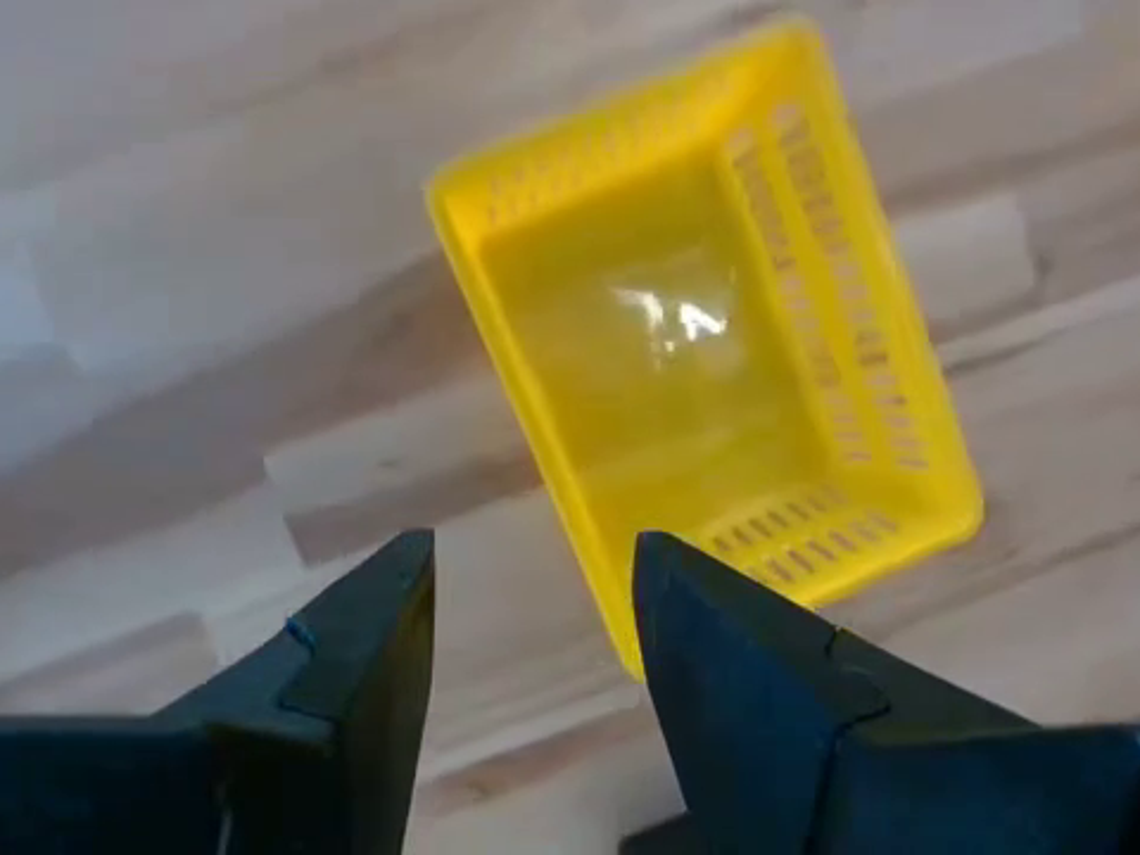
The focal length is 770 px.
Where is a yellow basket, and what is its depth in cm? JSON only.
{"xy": [711, 440], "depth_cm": 27.2}
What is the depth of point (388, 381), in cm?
26.2
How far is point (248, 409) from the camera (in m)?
0.259
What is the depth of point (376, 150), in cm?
25.4
